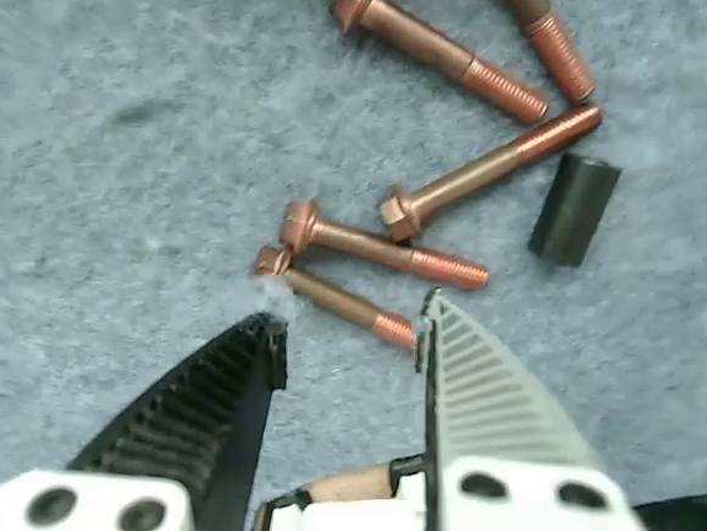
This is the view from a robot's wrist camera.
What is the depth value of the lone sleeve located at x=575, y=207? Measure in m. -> 0.175 m.
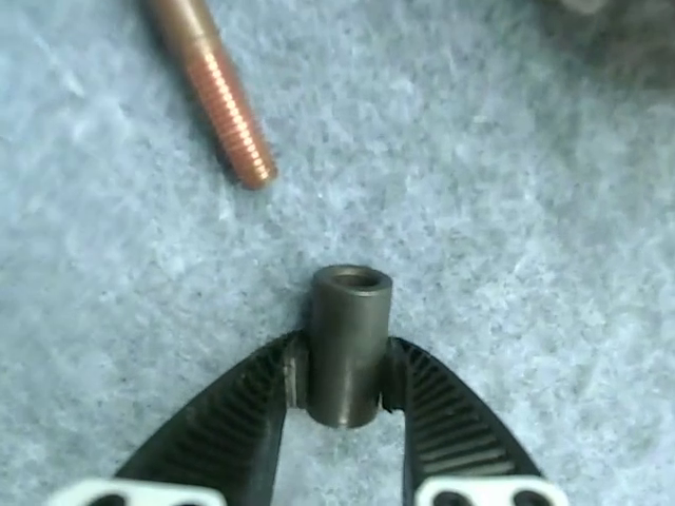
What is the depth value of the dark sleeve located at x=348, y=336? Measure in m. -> 0.102 m.
